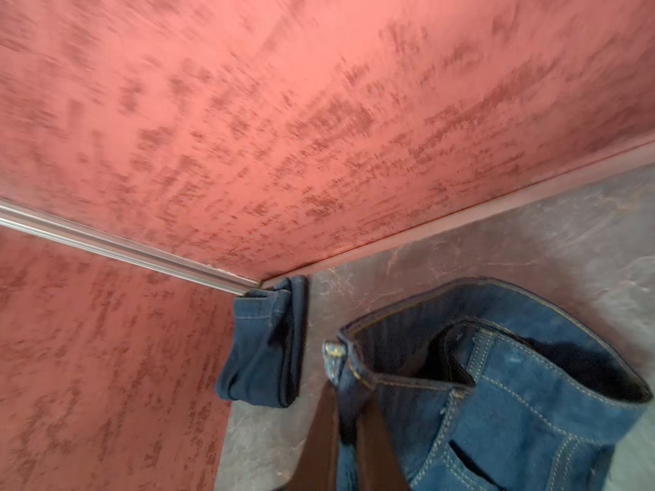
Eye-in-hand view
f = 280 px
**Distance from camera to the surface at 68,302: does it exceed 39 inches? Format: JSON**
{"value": false}

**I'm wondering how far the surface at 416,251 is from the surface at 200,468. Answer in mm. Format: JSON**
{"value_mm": 641}

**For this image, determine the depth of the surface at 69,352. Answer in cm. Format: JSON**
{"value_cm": 53.4}

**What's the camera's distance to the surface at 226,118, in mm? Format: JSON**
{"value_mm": 276}

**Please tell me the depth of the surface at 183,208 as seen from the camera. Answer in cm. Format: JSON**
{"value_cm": 44.9}

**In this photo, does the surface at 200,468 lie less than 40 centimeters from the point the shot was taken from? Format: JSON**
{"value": false}

